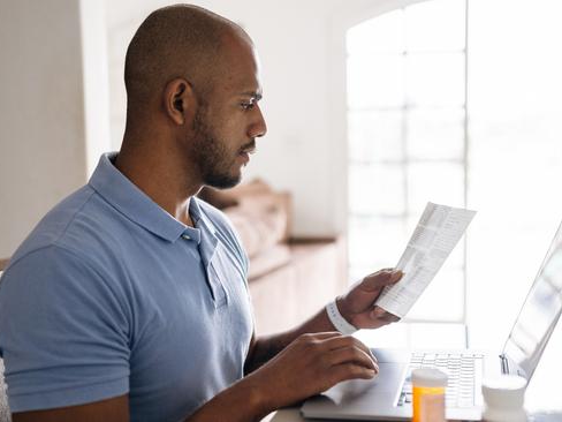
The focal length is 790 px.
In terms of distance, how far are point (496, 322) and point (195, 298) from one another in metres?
4.01

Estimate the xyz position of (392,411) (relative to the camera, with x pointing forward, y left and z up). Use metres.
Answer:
(1.09, -0.15, -0.28)

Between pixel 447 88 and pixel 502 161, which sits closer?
pixel 447 88

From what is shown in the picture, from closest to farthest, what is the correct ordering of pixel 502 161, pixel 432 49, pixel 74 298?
pixel 74 298 < pixel 432 49 < pixel 502 161

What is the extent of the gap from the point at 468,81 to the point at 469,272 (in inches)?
46.7

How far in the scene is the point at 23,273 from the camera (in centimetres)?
102

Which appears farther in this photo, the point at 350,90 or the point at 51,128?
the point at 350,90

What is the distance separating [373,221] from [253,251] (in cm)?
179

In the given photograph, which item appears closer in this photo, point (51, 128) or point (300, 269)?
point (51, 128)

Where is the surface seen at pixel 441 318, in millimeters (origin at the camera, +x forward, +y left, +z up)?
(4970, -1020, -684)

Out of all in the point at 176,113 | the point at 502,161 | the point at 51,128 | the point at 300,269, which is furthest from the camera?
the point at 502,161

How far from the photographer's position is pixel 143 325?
44.3 inches

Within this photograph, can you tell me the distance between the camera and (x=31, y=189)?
2.25m

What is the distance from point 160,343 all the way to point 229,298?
0.71 ft

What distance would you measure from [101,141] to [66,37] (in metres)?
0.31

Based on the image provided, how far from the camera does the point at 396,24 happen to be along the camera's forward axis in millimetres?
4900

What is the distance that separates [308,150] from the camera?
200 inches

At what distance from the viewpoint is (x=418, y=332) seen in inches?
63.4

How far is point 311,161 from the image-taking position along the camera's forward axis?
507 cm

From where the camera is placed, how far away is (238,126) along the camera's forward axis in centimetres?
127

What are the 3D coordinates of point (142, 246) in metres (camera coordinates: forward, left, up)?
(1.18, 0.21, -0.05)

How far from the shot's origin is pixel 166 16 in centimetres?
126

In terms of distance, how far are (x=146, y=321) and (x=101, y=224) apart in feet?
0.51
